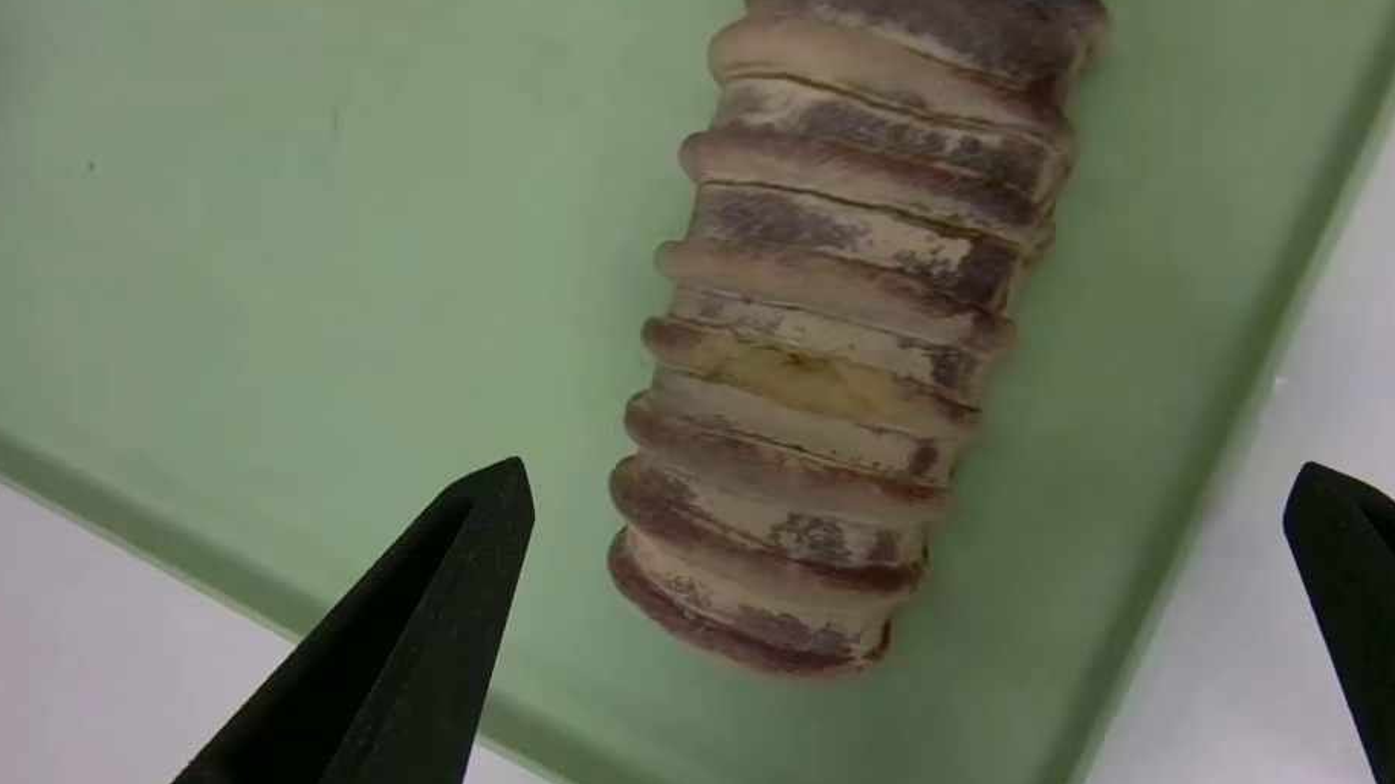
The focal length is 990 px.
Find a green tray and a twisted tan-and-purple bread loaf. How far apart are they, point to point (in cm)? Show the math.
Green tray: at (251, 217), depth ≈ 24.7 cm
Twisted tan-and-purple bread loaf: at (876, 164), depth ≈ 16.2 cm
Offset across the image ≈ 15.3 cm
Depth offset = 24.7 - 16.2 = 8.5 cm
Straight-line distance = sqrt(offset across the image^2 + depth offset^2) = sqrt(15.3^2 + 8.5^2) = 17.5 cm
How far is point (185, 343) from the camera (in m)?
0.256
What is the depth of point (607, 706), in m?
0.233
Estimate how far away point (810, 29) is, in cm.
16.4
